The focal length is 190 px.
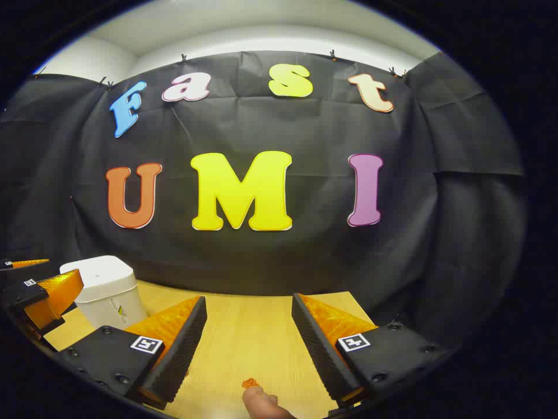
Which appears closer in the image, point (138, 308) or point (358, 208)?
point (138, 308)

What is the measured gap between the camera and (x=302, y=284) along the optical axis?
682 mm

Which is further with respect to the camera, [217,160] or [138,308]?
[217,160]

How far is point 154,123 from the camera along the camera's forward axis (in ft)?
2.041

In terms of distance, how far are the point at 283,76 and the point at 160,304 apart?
4.160ft

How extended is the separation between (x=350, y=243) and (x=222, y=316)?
0.558 metres

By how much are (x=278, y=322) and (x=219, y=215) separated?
47.1 centimetres

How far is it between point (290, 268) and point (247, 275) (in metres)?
0.167

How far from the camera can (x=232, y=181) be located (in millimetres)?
629

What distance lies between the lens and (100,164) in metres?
0.580

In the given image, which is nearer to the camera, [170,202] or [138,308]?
[138,308]

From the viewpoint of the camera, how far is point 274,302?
641mm

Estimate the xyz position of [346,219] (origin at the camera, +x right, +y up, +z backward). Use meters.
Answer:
(0.252, -0.038, -0.663)

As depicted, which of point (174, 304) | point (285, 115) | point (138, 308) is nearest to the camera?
point (138, 308)

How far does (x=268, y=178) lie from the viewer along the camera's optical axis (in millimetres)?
637

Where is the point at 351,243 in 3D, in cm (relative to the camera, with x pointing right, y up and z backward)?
(28.7, -14.5, -67.4)

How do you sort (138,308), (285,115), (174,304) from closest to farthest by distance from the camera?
(138,308)
(174,304)
(285,115)

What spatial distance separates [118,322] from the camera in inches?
9.53

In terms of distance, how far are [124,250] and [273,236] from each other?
0.663 m

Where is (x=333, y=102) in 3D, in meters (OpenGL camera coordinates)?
(0.267, 0.537, -0.679)

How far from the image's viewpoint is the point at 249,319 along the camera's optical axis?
52.9 centimetres

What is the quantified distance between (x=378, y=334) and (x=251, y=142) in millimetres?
693

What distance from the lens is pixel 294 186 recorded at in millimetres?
645
